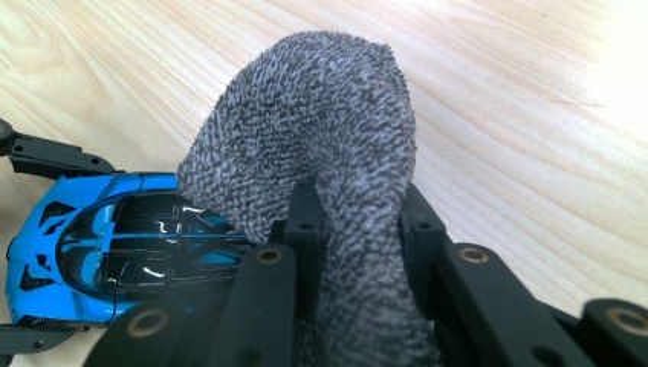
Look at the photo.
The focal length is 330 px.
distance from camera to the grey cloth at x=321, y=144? 84 mm
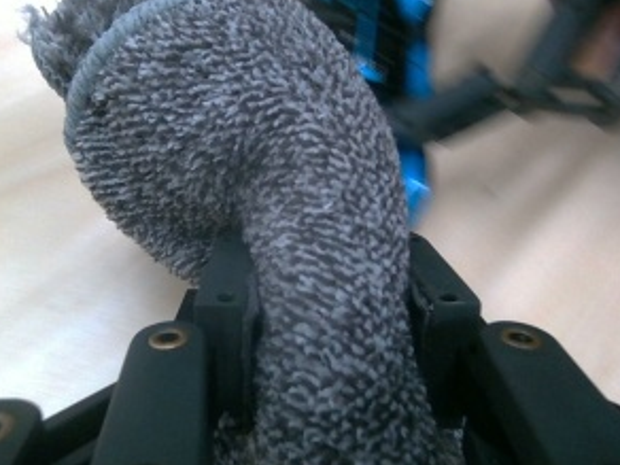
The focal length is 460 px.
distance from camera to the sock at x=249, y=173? 77 mm
